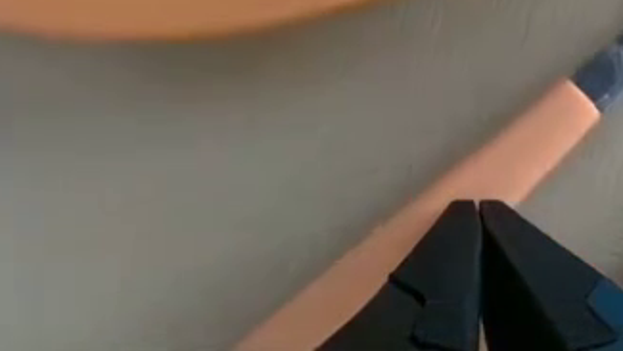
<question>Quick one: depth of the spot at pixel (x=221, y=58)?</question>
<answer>Approx. 13.0 cm.</answer>
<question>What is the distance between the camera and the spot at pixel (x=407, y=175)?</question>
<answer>Approx. 12.2 cm.</answer>
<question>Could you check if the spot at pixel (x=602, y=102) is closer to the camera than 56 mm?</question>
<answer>No.</answer>
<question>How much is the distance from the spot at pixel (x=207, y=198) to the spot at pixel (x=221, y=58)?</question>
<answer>Approx. 2.9 cm.</answer>
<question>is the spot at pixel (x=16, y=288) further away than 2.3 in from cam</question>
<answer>Yes.</answer>
